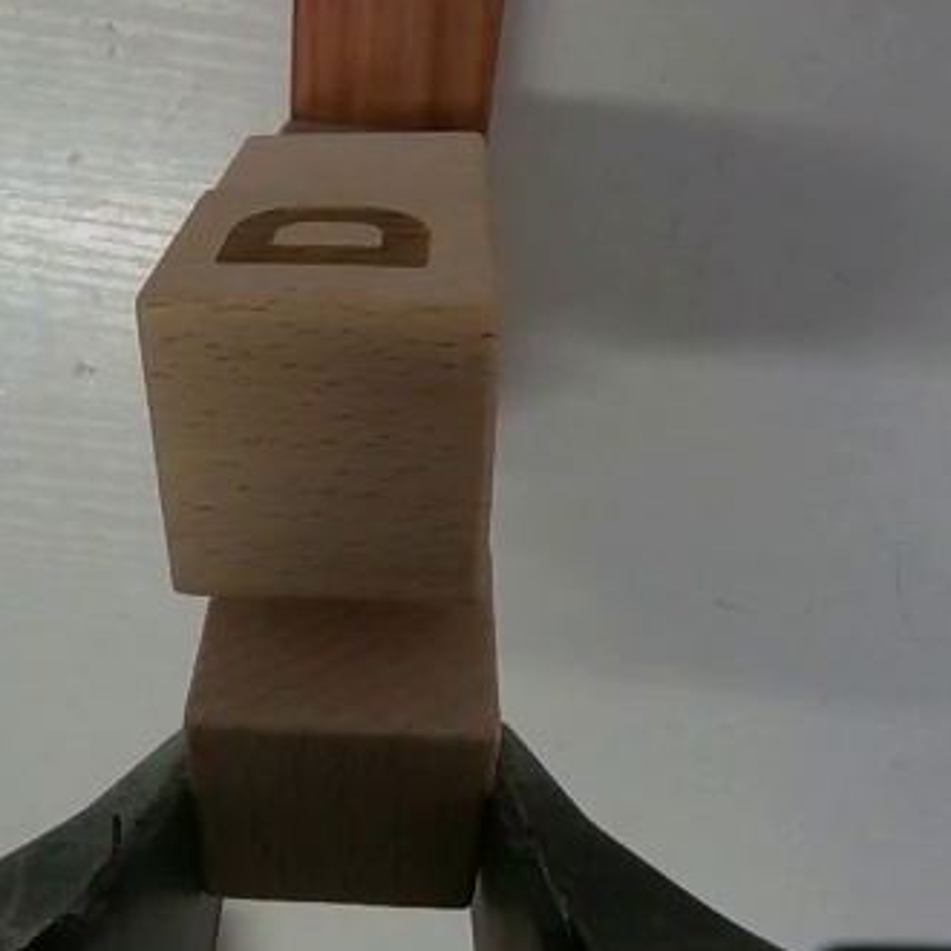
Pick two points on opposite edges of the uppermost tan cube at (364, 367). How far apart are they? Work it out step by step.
Real size ≈ 2.9 cm
Edges: (145, 367), (497, 367)
Apparent size = 497 − 145 = 352 px
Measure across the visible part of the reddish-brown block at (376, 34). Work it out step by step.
Real size ≈ 2.9 cm
Edges: (291, 30), (498, 40)
Apparent size = √((498 − 291)² + (40 − 30)²) = 207 px
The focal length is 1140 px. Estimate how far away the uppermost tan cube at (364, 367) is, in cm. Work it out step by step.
Depth = focal length × real size / apparent size = 1140 × 2.9 / 352 = 9.4 cm
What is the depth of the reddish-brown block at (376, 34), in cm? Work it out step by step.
Depth = focal length × real size / apparent size = 1140 × 2.9 / 207 = 16.0 cm
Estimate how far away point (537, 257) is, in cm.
19.1
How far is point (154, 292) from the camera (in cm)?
9.1
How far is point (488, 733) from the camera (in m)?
0.111
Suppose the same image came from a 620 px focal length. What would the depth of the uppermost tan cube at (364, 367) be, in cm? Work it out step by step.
Depth = focal length × real size / apparent size = 620 × 2.9 / 352 = 5.1 cm
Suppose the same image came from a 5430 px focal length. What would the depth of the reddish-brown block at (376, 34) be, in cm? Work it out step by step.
Depth = focal length × real size / apparent size = 5430 × 2.9 / 207 = 76.1 cm
